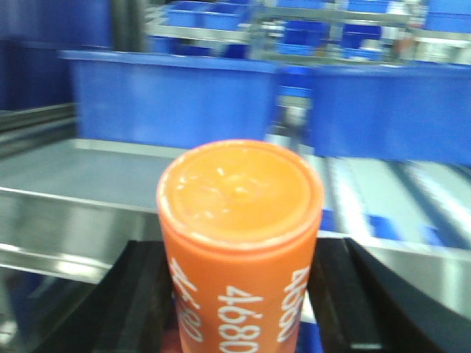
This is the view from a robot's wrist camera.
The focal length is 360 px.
I'm curious how wide the blue bin @ 185,102 is. In centimetres, please. Return JSON. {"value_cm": 14.5}
Give me the longest visible dimension of the blue bin @ 185,102. In centimetres, please. Return JSON. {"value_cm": 33.6}
distance from camera to the blue bin @ 185,102? In centimetres, please. Return JSON. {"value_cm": 57.5}
